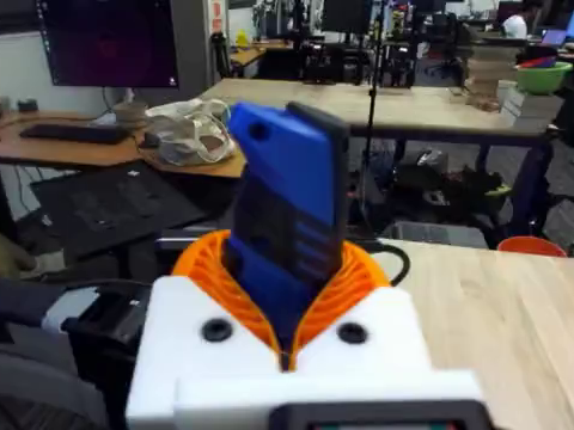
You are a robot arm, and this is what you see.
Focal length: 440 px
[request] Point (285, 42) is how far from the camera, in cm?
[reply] 394.8
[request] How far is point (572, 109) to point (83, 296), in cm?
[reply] 436.3
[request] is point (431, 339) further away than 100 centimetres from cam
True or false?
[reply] false
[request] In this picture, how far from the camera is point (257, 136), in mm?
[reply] 155
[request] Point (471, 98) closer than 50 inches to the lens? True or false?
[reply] false
